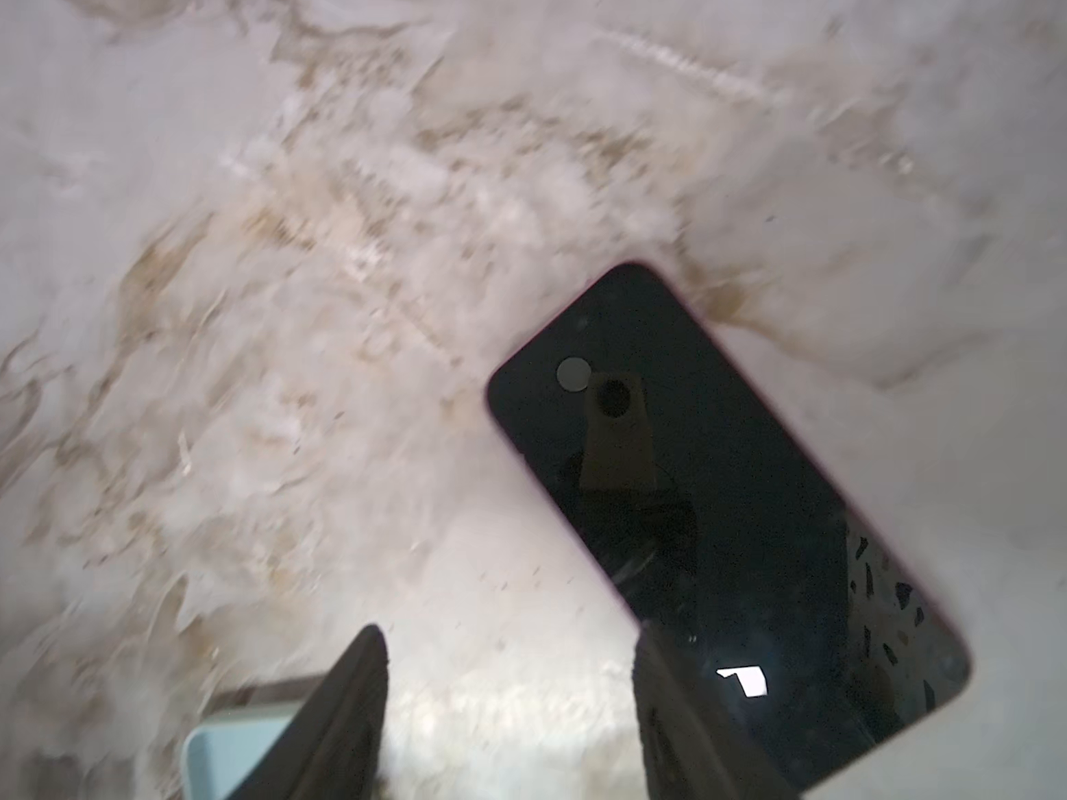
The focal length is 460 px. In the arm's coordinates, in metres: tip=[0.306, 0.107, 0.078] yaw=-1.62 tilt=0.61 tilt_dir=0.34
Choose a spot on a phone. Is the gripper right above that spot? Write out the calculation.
Phone: at (717, 519)
Spot straight below the gripper: (556, 560)
Error right in the picture ≈ 0.050 m
Error up in the picture ≈ 0.015 m
Picture right, in the arm's axes = (cos(yaw), sin(yaw)) = (cos(-1.62), sin(-1.62)) = (-0.049, -0.999)
Picture up, in the arm's axes = (-sin(yaw), cos(yaw)) = (0.999, -0.049)
Move = error right × picture right + error up × picture up = 0.050 × (-0.049, -0.999) + 0.015 × (0.999, -0.049) = (0.013, -0.051) m
Target = tip + move = (0.306, 0.107) + (0.013, -0.051) = (0.319, 0.056) m
Distance to move = √(0.013² + (-0.051)²) = 0.053 m
Lined up (within 0.02 m)? 0.053 ≥ 0.02, so no
